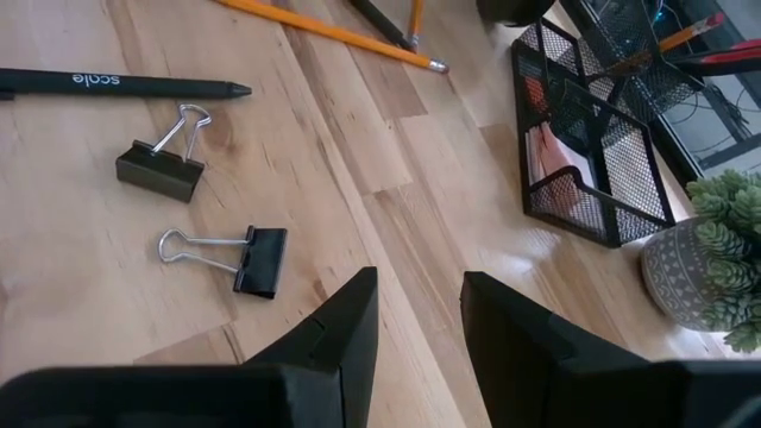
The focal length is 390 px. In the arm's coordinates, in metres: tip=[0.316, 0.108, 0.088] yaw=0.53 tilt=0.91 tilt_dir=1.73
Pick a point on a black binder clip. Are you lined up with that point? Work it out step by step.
Black binder clip: at (257, 271)
Going straight down, the gripper lands at: (322, 334)
Gap right in the picture ≈ -0.036 m
Gap up in the picture ≈ 0.025 m
Picture right, in the arm's axes = (cos(yaw), sin(yaw)) = (cos(0.53), sin(0.53)) = (0.863, 0.506)
Picture up, in the arm's axes = (-sin(yaw), cos(yaw)) = (-0.506, 0.863)
Move = gap right · picture right + gap up · picture up = -0.036 · (0.863, 0.506) + 0.025 · (-0.506, 0.863) = (-0.044, 0.003) m
Goal = tip + move = (0.316, 0.108) + (-0.044, 0.003) = (0.272, 0.111) m
Length of the move = √((-0.044)² + 0.003²) = 0.044 m
Lined up (within 0.02 m)? 0.044 ≥ 0.02, so no
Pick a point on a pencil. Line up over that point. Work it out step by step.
Pencil: at (289, 17)
Going straight down, the gripper lands at: (322, 334)
Gap right in the picture ≈ -0.043 m
Gap up in the picture ≈ 0.202 m
Picture right, in the arm's axes = (cos(yaw), sin(yaw)) = (cos(0.53), sin(0.53)) = (0.863, 0.506)
Picture up, in the arm's axes = (-sin(yaw), cos(yaw)) = (-0.506, 0.863)
Move = gap right · picture right + gap up · picture up = -0.043 · (0.863, 0.506) + 0.202 · (-0.506, 0.863) = (-0.139, 0.153) m
Goal = tip + move = (0.316, 0.108) + (-0.139, 0.153) = (0.177, 0.261) m
Length of the move = √((-0.139)² + 0.153²) = 0.207 m
Lined up before the move (within 0.02 m)? 0.207 ≥ 0.02, so no
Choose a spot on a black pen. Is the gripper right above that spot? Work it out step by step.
Black pen: at (19, 81)
Going straight down, the gripper lands at: (322, 334)
Gap right in the picture ≈ -0.149 m
Gap up in the picture ≈ 0.094 m
Picture right, in the arm's axes = (cos(yaw), sin(yaw)) = (cos(0.53), sin(0.53)) = (0.863, 0.506)
Picture up, in the arm's axes = (-sin(yaw), cos(yaw)) = (-0.506, 0.863)
Move = gap right · picture right + gap up · picture up = -0.149 · (0.863, 0.506) + 0.094 · (-0.506, 0.863) = (-0.176, 0.006) m
Goal = tip + move = (0.316, 0.108) + (-0.176, 0.006) = (0.140, 0.114) m
Length of the move = √((-0.176)² + 0.006²) = 0.176 m
Lined up (within 0.02 m)? 0.176 ≥ 0.02, so no
